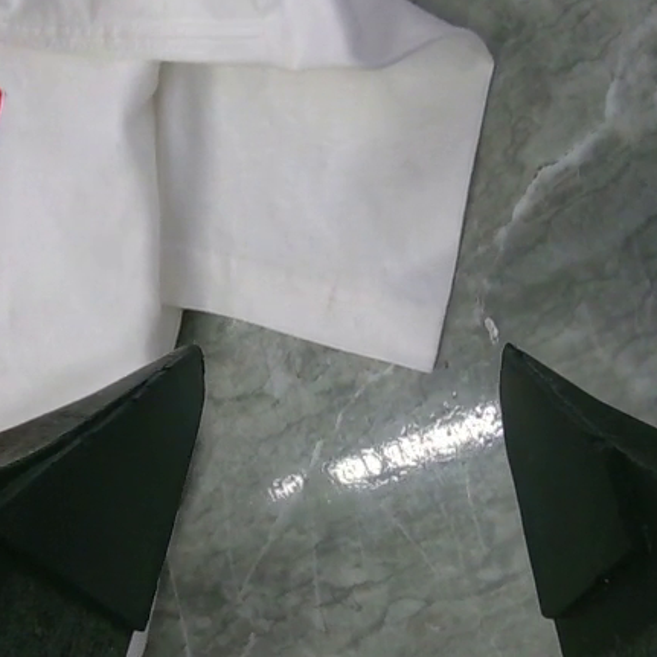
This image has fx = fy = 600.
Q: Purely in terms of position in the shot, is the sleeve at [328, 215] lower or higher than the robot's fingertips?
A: higher
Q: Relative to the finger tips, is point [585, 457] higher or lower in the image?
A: lower
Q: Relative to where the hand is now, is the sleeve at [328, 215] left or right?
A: left
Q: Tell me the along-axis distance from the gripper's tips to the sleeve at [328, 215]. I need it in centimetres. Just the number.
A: 8.0
